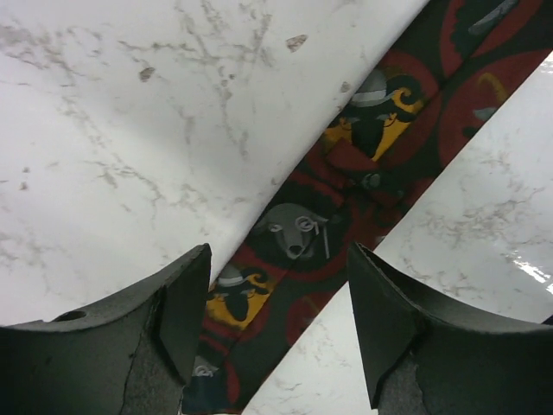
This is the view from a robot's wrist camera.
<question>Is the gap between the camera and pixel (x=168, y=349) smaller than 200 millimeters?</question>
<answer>Yes</answer>
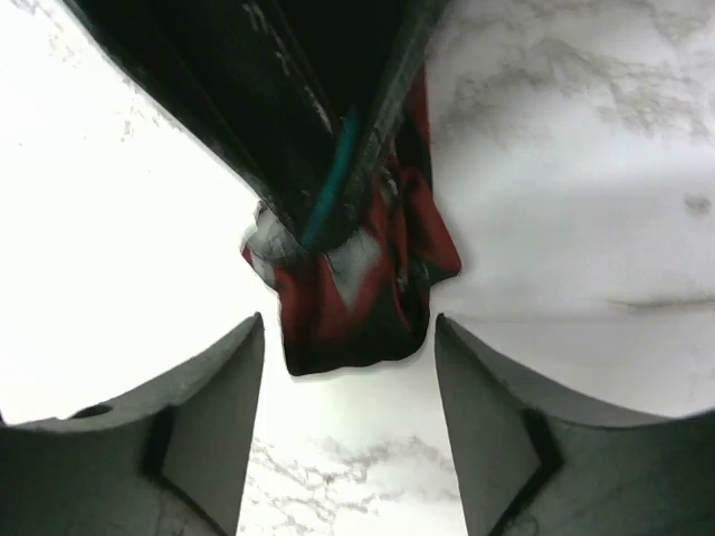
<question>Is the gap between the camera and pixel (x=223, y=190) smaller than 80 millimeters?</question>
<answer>No</answer>
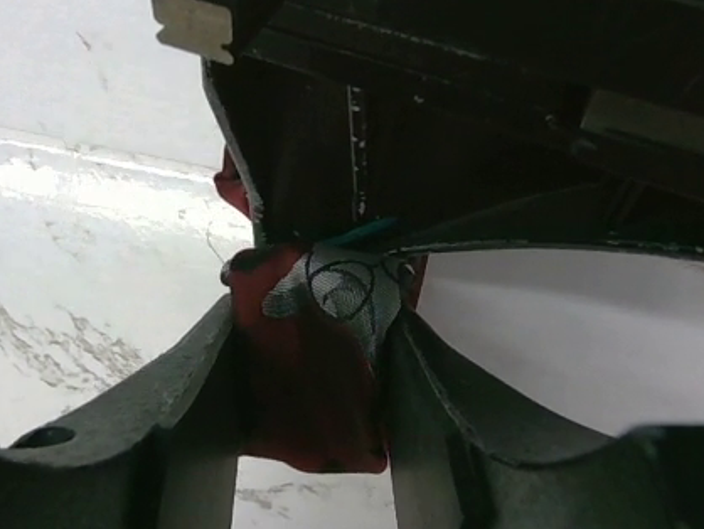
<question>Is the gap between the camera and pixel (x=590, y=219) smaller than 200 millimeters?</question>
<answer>Yes</answer>
